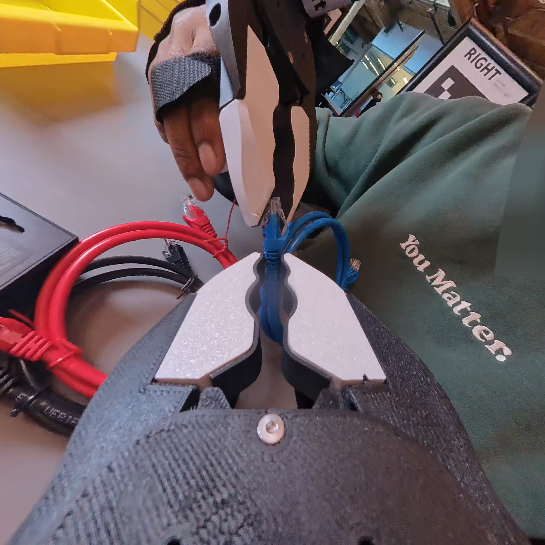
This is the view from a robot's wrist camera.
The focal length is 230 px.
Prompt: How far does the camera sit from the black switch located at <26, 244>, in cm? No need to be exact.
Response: Approximately 12 centimeters.

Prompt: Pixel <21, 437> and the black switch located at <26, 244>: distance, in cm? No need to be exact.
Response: Close to 9 centimeters.

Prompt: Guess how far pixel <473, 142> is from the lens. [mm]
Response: It's 235 millimeters away.

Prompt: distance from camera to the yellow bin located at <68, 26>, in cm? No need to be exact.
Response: Looks like 21 centimeters.

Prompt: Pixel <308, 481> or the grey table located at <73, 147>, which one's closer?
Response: Going with pixel <308, 481>.

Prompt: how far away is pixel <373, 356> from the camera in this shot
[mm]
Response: Estimated at 70 millimeters.

